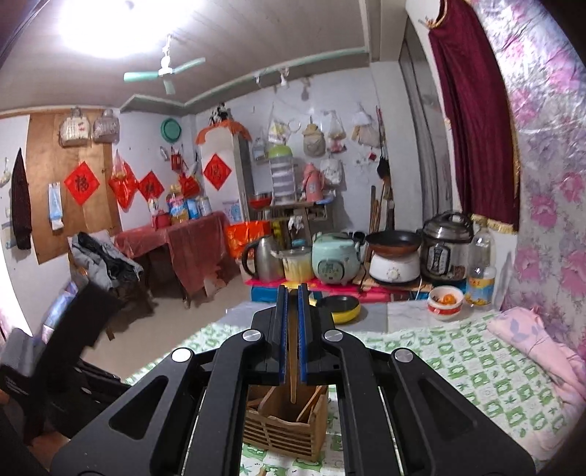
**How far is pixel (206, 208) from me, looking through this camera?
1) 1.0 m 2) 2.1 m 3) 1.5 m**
2)

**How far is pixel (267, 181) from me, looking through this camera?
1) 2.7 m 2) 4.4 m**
1)

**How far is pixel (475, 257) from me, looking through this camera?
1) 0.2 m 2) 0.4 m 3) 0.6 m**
3)

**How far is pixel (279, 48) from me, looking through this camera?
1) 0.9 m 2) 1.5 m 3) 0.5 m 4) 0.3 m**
2)

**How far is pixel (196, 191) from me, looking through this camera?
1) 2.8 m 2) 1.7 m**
1)

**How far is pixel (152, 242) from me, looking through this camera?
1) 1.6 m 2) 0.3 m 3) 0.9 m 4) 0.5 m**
1)

